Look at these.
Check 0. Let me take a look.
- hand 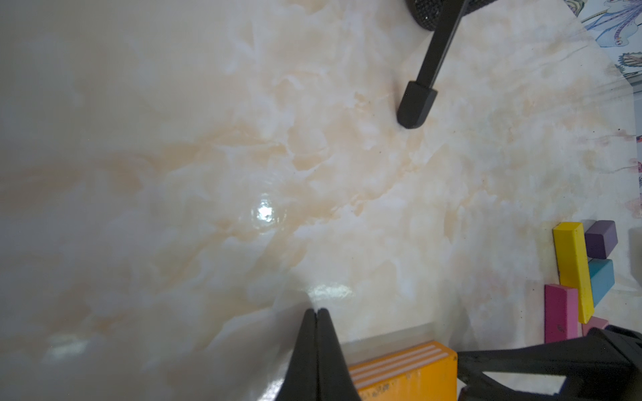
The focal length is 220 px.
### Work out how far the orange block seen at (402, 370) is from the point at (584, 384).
approx. 3.8 inches

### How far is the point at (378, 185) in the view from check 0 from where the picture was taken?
approx. 4.7 inches

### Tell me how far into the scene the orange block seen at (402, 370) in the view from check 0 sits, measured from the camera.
approx. 4.2 inches

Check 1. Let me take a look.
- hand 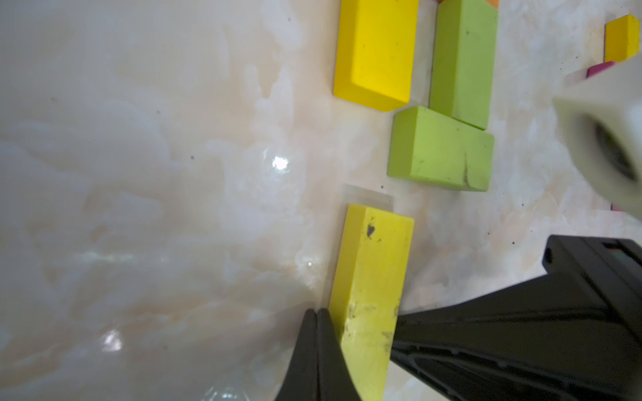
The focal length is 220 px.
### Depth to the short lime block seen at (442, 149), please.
approx. 4.2 inches

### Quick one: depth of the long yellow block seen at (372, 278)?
approx. 3.6 inches

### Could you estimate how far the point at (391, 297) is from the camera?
approx. 3.8 inches

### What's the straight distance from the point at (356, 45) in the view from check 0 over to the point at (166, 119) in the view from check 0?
approx. 3.8 inches

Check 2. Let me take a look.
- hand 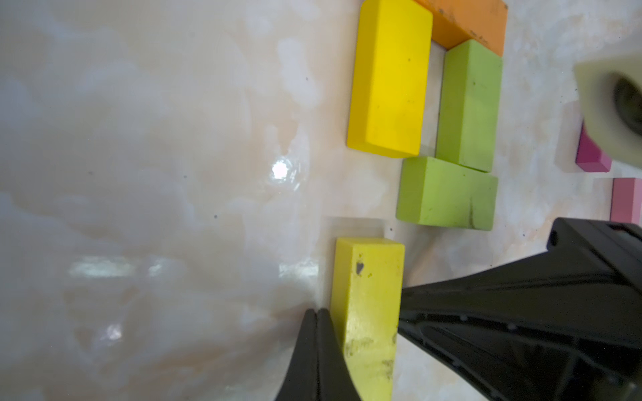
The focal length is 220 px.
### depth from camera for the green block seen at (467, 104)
approx. 4.5 inches

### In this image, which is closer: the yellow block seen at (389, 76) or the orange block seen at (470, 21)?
the yellow block

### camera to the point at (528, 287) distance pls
approx. 3.5 inches

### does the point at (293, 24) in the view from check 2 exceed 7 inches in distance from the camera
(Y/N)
N

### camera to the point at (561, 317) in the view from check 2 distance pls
approx. 3.0 inches

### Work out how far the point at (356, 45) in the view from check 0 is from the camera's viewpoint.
approx. 4.6 inches

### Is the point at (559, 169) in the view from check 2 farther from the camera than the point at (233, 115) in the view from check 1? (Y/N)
Y

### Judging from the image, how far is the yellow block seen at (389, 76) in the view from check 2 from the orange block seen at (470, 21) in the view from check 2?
approx. 2.5 inches

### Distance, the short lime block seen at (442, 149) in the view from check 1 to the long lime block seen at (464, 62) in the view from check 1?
approx. 1.7 inches

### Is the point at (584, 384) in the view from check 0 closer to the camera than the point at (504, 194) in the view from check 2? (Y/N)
Y

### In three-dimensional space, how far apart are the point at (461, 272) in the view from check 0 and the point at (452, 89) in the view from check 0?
approx. 4.7 inches

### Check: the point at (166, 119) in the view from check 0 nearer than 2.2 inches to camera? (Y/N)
N

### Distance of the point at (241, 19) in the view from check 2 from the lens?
approx. 3.2 inches

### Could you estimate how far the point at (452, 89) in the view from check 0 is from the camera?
approx. 6.2 inches

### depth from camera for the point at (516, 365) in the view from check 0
approx. 5.0 inches

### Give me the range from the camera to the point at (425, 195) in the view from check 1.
approx. 4.9 inches

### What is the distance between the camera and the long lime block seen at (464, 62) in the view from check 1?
approx. 4.4 inches

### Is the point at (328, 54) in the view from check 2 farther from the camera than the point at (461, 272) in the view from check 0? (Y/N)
N

